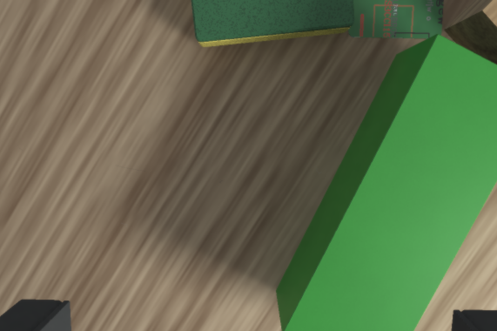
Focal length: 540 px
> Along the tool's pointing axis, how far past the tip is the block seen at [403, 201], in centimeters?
around 11.2 cm
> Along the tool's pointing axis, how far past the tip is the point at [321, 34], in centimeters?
around 18.2 cm
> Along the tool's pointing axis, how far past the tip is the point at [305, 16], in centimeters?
around 16.1 cm
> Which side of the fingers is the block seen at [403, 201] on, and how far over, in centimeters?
6.7 cm to the right
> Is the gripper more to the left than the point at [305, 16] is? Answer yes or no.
yes
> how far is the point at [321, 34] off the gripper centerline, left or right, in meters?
0.033 m to the right
